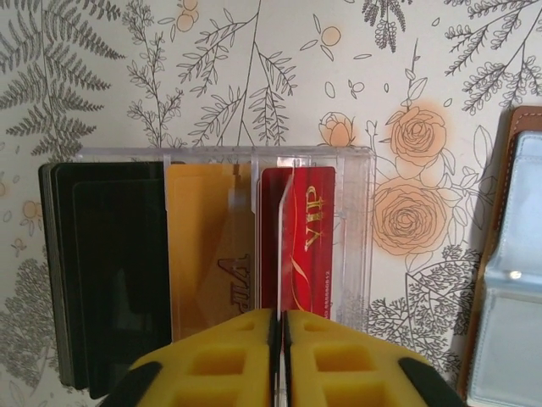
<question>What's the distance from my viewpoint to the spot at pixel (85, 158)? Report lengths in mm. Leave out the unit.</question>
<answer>194</answer>
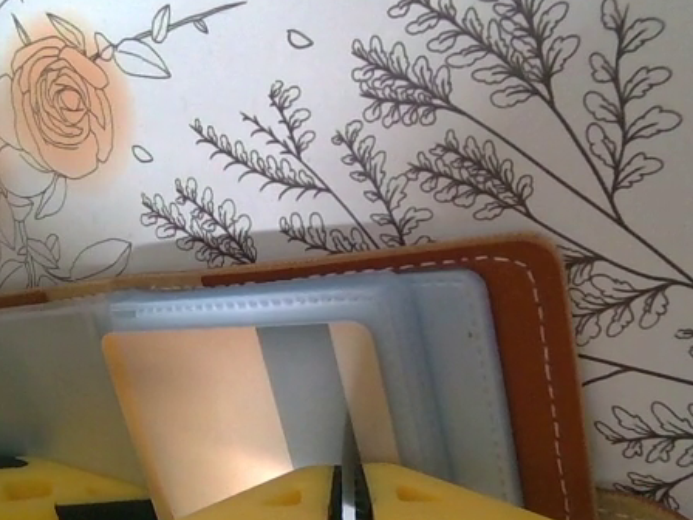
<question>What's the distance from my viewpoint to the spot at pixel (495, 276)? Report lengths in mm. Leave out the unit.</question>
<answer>82</answer>
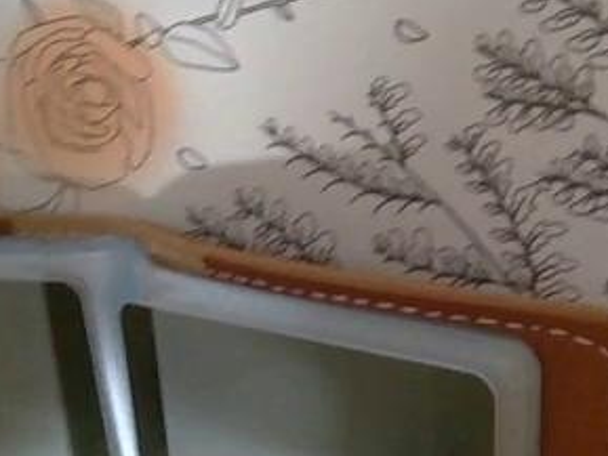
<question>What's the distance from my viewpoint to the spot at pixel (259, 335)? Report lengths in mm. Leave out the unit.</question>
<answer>99</answer>
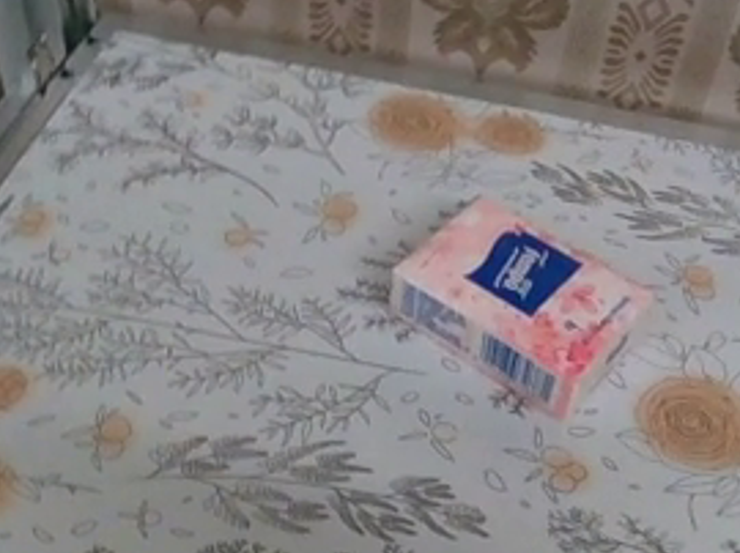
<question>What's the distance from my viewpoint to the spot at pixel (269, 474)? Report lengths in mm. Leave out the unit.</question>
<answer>335</answer>
